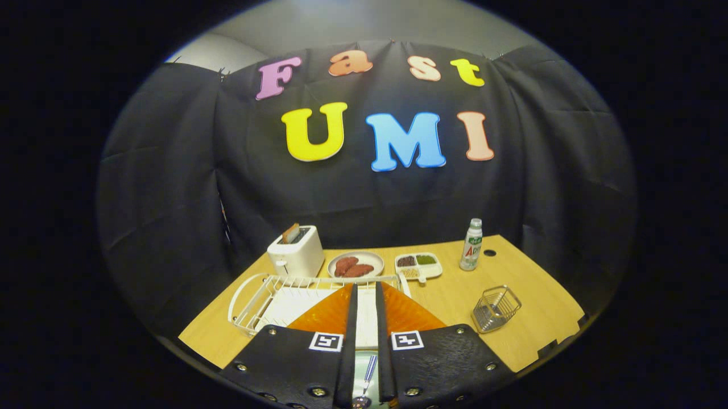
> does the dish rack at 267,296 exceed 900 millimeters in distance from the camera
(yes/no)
no
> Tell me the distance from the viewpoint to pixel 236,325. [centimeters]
approximately 25.9 centimeters
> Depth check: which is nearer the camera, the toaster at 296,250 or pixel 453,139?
the toaster at 296,250
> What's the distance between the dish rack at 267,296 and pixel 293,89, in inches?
approximately 41.4 inches
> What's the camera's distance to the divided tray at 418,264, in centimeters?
approximately 60.6 centimeters
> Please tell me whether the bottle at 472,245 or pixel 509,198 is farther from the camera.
pixel 509,198
